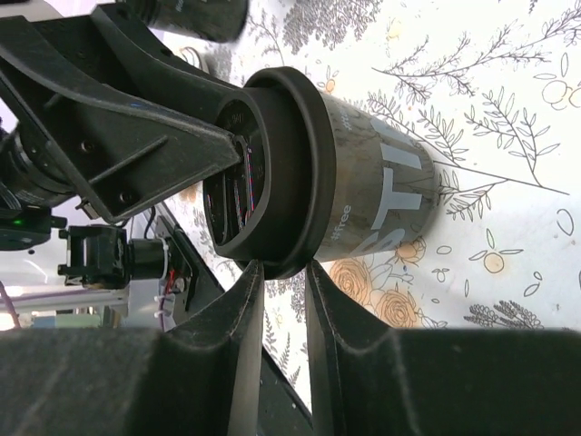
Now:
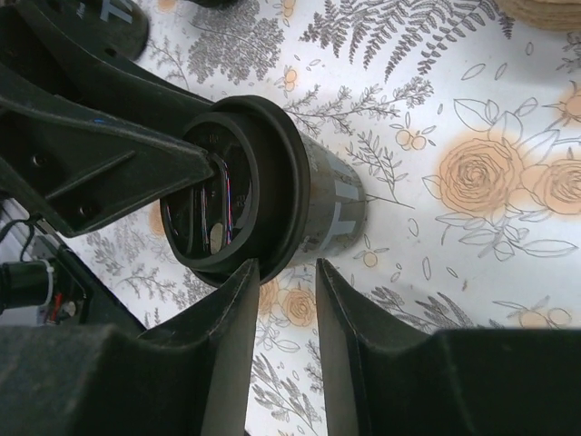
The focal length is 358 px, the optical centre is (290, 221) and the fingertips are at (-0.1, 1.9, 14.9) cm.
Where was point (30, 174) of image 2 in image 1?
[78, 160]
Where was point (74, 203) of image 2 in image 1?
[116, 189]
